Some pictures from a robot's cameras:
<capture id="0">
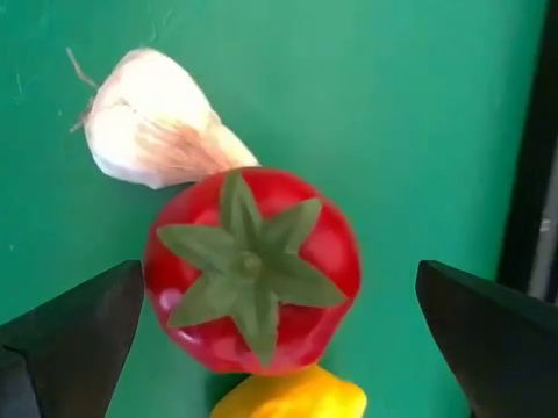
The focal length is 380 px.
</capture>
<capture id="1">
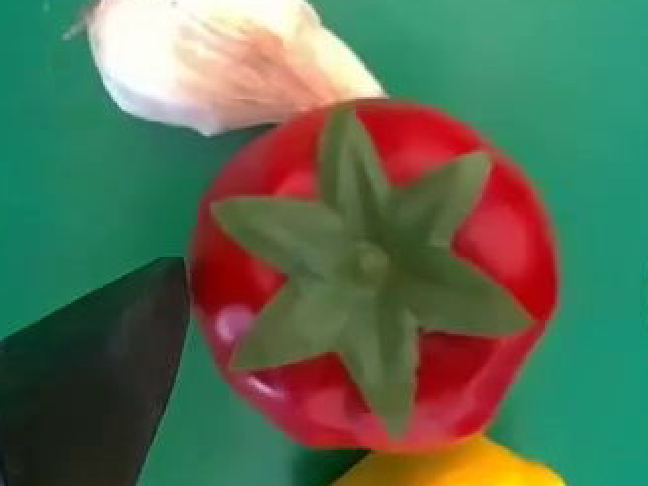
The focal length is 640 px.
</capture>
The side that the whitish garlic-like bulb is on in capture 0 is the left.
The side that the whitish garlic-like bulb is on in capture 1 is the left.
